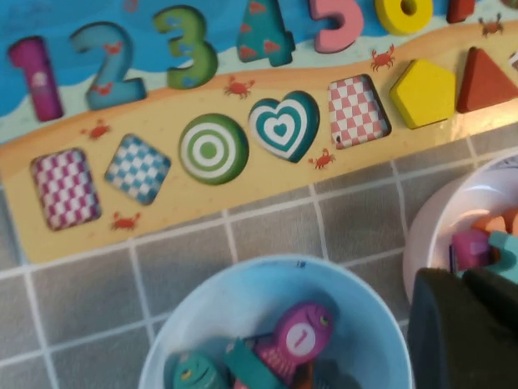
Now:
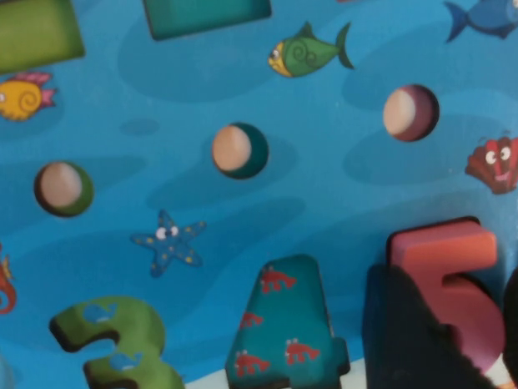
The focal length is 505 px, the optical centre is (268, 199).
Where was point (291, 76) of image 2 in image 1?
out of view
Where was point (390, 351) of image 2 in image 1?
on the gripper
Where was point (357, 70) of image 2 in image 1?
out of view
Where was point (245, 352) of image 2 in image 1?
[244, 46]
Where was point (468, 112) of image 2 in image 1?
out of view
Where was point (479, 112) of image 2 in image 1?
out of view
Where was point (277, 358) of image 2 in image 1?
[260, 49]
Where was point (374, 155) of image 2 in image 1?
out of view
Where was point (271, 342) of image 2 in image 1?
[256, 41]
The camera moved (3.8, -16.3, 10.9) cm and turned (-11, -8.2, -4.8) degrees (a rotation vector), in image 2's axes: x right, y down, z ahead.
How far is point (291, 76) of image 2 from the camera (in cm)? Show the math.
Same point in image 1: out of view, so can't triangulate
Depth ~ 11.4 cm
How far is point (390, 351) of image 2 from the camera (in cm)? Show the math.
Same point in image 1: it moves with the camera, so can't triangulate
Depth ~ 7.1 cm
